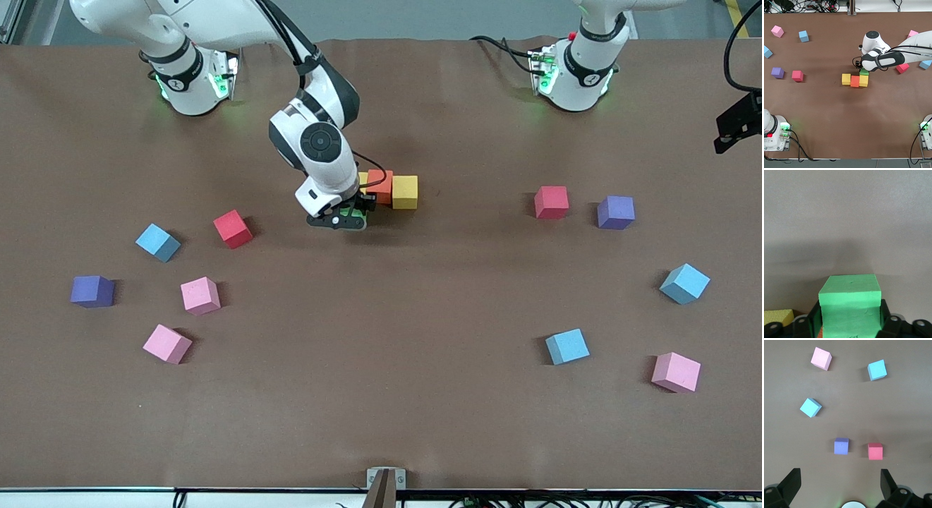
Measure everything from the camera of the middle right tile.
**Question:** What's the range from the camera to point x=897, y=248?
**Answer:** 17.5 cm

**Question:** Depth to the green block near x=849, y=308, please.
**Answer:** 13.5 cm

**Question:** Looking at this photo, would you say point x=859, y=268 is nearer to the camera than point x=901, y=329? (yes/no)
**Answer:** no

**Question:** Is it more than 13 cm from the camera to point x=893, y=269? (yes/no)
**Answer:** yes

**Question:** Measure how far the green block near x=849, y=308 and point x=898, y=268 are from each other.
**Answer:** 8.6 cm

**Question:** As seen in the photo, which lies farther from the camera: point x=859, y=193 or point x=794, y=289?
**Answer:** point x=794, y=289

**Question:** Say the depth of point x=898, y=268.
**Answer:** 18.1 cm

